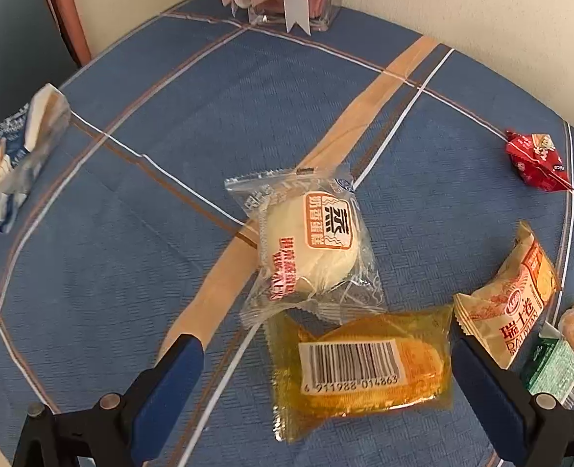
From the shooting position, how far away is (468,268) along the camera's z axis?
18.3 centimetres

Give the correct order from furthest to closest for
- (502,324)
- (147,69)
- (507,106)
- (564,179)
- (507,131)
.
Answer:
(147,69), (507,106), (507,131), (564,179), (502,324)

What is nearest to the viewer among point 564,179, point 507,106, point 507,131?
point 564,179

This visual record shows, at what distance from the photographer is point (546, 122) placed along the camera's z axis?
0.827 feet

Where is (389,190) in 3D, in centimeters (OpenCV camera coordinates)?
(7.5, -3.3, 21.0)

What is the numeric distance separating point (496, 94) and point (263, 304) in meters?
0.352

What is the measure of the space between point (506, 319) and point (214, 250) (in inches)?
7.34

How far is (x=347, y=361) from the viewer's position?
0.122 meters

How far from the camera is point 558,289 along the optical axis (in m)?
0.165

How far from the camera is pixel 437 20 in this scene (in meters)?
0.320

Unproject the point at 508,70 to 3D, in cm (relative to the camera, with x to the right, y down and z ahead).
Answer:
(31.3, -25.0, 30.5)

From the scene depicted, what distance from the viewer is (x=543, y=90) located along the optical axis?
0.284m

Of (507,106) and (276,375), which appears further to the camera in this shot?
(507,106)

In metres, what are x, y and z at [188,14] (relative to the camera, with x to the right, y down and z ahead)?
(-0.165, -0.339, 0.361)

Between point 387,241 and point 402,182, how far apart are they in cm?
5.2

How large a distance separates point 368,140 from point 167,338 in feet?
0.681

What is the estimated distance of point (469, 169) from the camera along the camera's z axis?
0.711 ft

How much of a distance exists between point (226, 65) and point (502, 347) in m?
0.348

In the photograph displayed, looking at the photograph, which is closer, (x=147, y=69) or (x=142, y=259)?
(x=142, y=259)

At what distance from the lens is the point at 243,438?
14.5 cm

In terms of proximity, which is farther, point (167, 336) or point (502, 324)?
point (167, 336)

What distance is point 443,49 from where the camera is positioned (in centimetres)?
30.7

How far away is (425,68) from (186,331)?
346 millimetres
